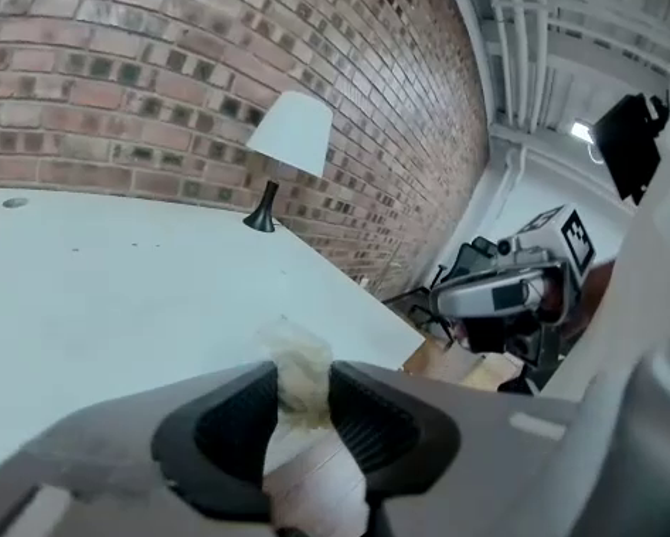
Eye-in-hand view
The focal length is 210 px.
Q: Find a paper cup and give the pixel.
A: No paper cup in view, so I can't say.
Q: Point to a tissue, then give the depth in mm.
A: (293, 349), 107 mm
